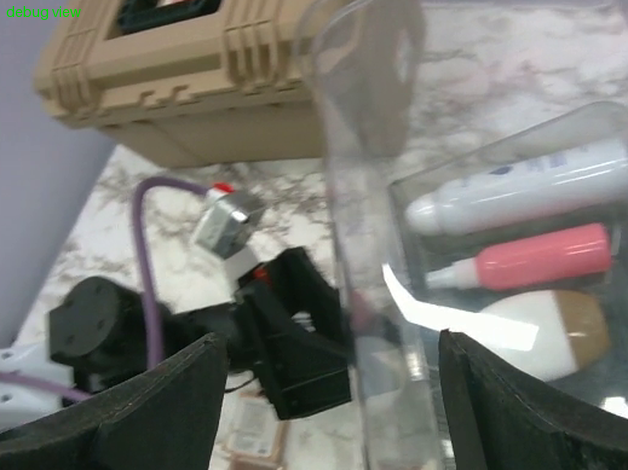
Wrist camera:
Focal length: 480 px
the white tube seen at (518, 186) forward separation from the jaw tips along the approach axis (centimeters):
18.4
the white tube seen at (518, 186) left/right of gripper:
right
